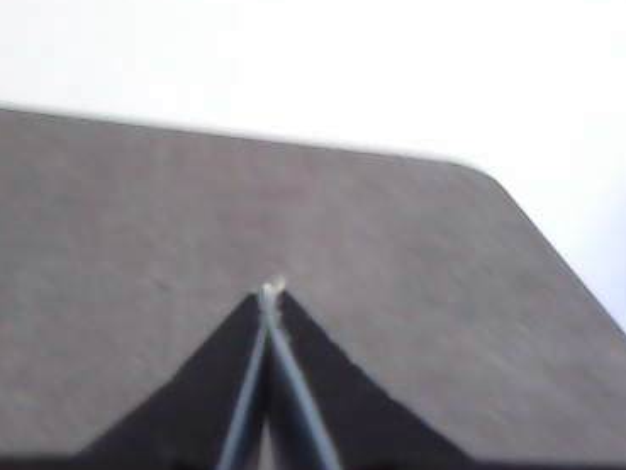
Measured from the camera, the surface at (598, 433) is 539 millimeters away.
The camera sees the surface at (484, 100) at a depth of 839 millimeters.
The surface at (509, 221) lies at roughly 797 millimeters from the camera.
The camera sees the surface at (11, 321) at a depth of 490 millimeters.
